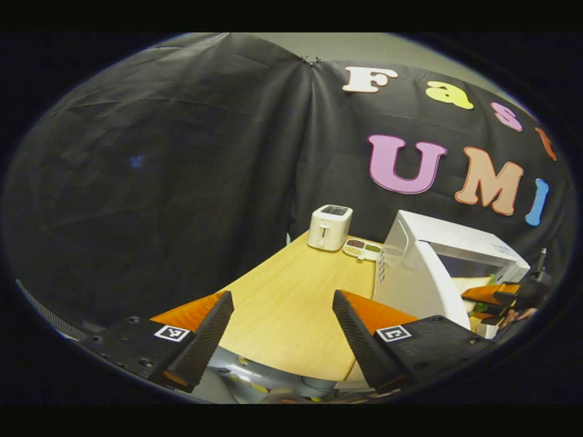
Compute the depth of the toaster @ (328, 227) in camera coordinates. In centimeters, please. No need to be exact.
62 centimeters
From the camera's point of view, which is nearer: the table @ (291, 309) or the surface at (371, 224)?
the table @ (291, 309)
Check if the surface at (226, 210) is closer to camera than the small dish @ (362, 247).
yes
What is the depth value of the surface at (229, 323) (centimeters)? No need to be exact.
30 centimeters
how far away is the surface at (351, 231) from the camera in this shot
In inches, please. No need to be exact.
33 inches
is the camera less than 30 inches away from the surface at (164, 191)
yes
